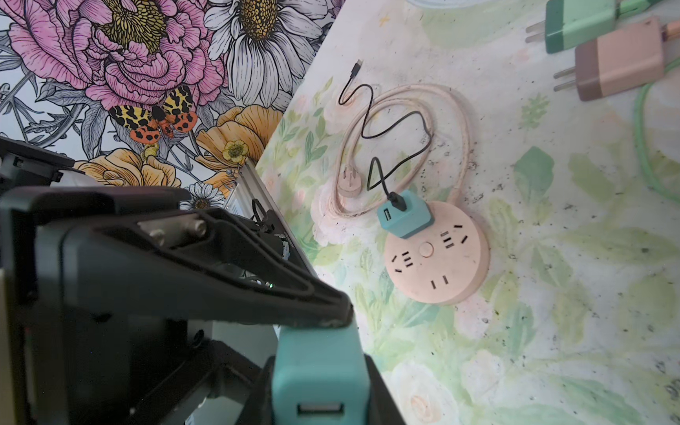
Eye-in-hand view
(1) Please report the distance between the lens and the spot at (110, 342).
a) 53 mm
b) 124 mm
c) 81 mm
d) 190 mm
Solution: c
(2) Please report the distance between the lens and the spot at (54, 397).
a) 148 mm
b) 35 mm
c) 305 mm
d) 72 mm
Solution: d
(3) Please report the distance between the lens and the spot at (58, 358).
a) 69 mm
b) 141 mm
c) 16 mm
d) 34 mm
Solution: a
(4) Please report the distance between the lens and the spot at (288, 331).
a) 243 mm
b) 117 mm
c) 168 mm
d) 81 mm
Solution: d
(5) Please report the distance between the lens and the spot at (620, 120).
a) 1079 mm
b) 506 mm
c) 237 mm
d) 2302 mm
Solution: c
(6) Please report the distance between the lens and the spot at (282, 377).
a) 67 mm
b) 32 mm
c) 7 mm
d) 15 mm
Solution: a
